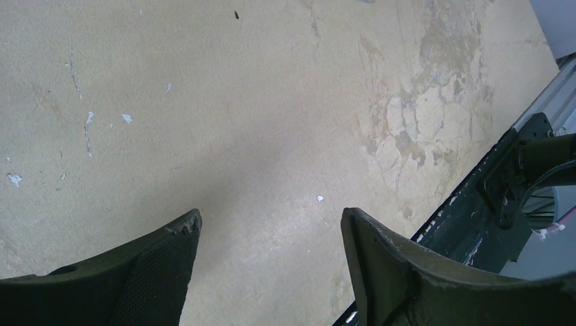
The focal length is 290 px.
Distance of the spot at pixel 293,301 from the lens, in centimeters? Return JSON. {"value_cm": 24.1}
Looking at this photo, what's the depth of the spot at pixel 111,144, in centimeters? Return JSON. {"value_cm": 19.7}
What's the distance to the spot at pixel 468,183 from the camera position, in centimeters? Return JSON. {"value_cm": 35.1}
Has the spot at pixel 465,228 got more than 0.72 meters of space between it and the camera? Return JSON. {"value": false}
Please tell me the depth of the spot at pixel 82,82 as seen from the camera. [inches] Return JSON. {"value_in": 7.6}
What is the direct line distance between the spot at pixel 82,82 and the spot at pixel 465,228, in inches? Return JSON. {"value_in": 15.5}
